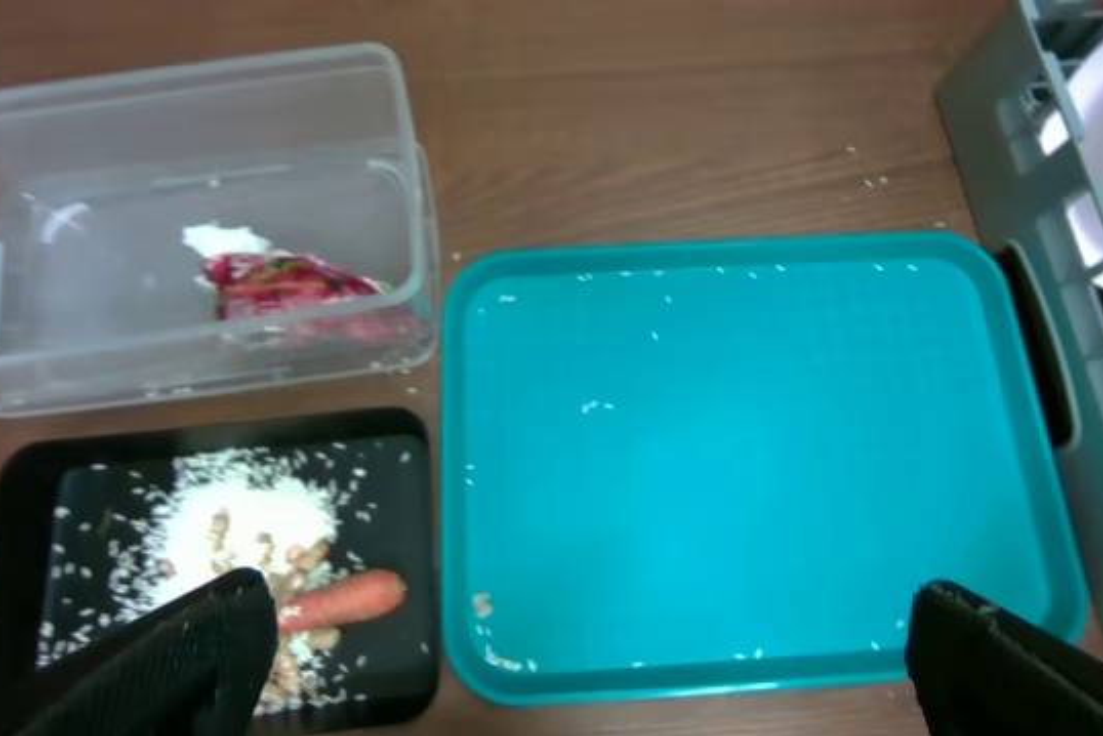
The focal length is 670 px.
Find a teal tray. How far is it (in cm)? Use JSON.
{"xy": [745, 439], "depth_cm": 46.2}
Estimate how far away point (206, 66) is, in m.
0.426
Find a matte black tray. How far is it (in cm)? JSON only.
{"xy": [70, 472], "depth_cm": 44.8}
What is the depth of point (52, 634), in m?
0.419
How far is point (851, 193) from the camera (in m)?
0.524
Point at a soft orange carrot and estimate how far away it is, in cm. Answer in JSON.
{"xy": [368, 595], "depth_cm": 40.9}
